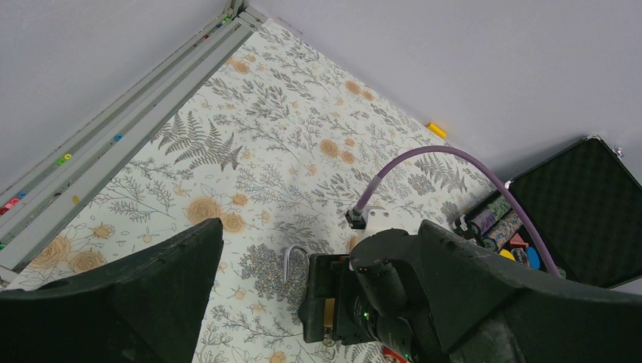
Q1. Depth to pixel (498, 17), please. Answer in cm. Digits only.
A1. 59.4

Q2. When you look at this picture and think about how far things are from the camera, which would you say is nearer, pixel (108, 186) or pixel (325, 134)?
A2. pixel (108, 186)

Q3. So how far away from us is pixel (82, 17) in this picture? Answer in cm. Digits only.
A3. 34.9

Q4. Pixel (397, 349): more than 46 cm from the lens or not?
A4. no

